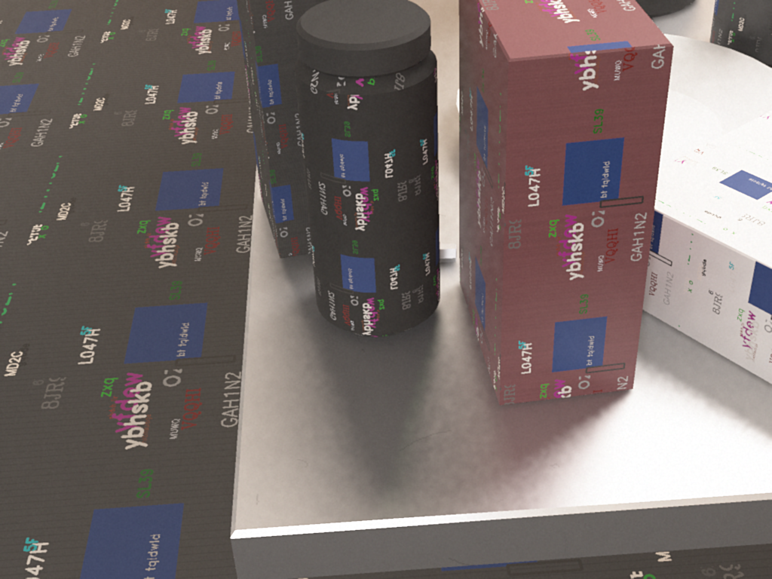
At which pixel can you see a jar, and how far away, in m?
(371,162), 0.466 m

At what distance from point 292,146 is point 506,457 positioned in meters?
0.19

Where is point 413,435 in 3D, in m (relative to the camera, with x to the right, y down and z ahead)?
(0.012, 0.062, 0.473)

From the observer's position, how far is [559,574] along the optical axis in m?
1.18

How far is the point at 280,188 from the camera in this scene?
0.56m

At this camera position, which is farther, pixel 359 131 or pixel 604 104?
pixel 359 131

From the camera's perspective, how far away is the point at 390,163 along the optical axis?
468 millimetres

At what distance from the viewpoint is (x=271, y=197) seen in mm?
572

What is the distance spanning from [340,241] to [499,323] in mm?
82

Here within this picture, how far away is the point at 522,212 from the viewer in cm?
42.8

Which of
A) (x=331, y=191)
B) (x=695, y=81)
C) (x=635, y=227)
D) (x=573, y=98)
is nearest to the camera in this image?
(x=573, y=98)

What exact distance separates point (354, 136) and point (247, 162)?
1.49 metres

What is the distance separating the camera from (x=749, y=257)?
1.544ft

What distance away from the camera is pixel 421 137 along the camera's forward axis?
1.543 ft

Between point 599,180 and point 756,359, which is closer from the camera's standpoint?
point 599,180

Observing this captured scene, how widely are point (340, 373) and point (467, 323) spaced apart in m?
0.07

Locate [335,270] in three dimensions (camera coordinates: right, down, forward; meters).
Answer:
(-0.023, -0.009, 0.506)

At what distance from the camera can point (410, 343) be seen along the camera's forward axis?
0.52 metres
